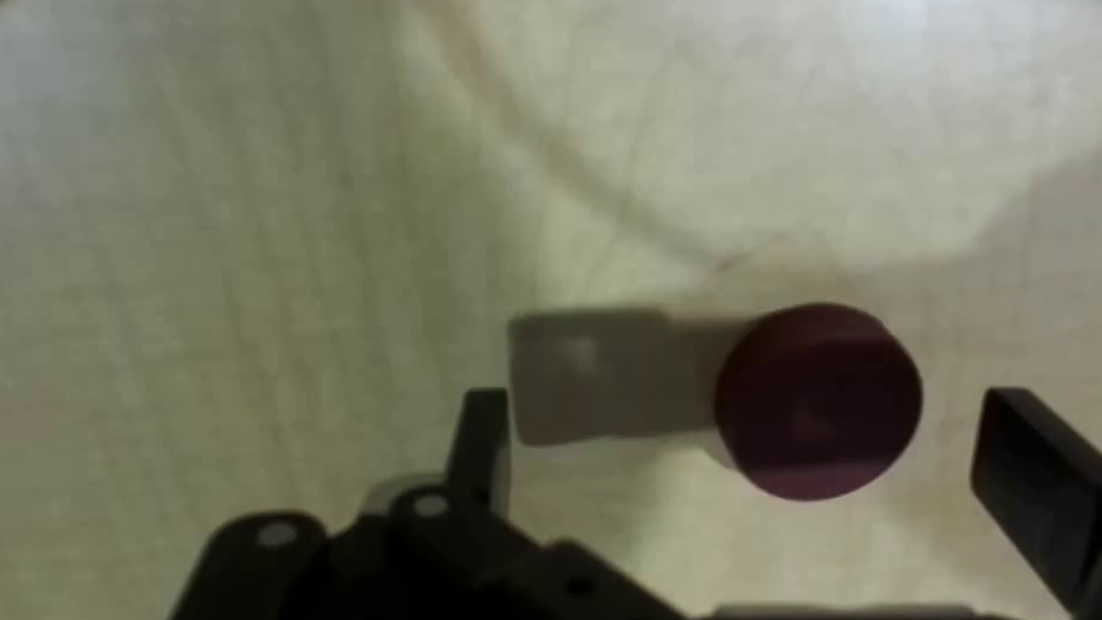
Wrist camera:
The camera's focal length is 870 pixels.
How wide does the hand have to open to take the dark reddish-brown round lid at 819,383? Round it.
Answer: 4cm.
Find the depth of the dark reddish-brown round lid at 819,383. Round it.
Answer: 16cm.
